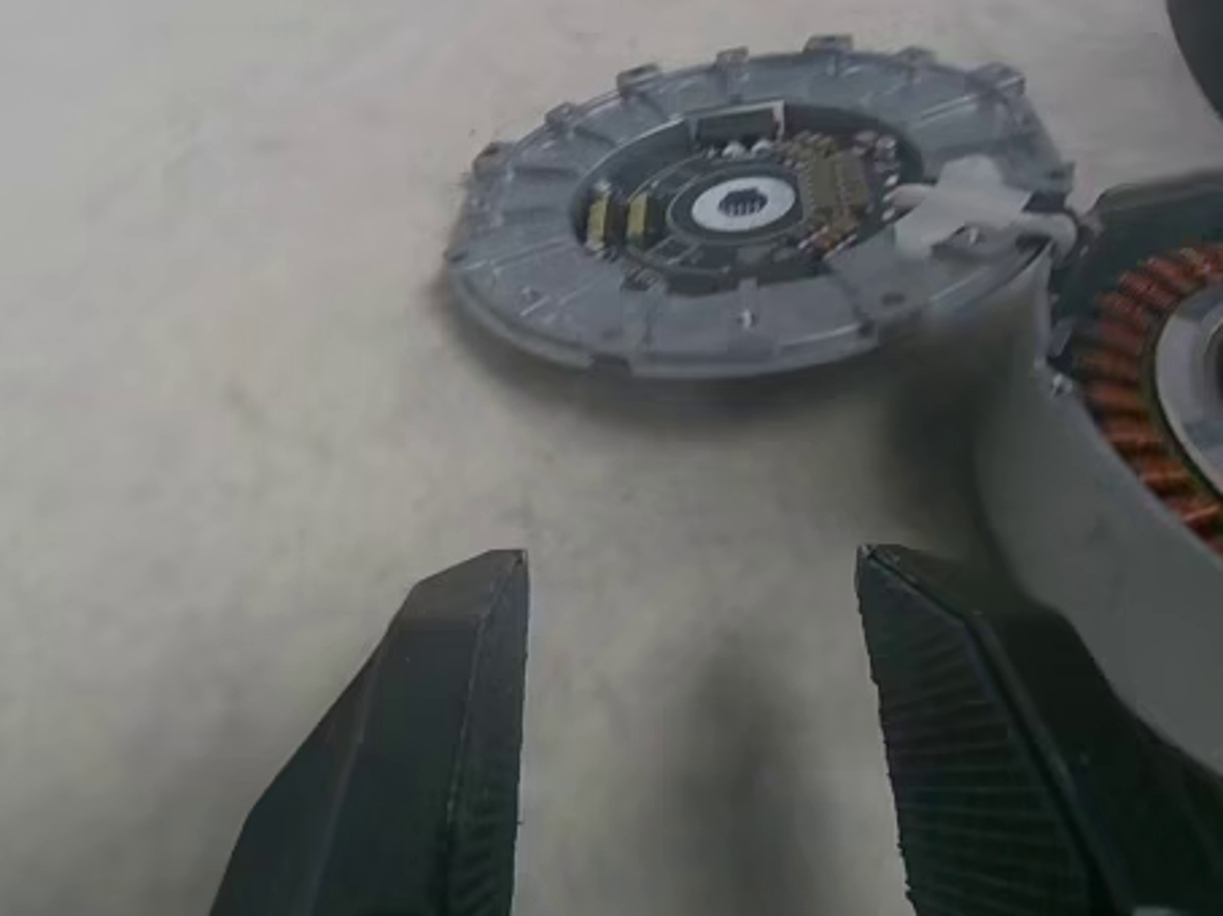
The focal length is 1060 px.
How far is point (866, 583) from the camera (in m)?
0.114
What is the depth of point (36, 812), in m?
0.104
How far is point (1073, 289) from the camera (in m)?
0.125
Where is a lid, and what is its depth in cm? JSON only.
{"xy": [734, 216], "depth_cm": 14.6}
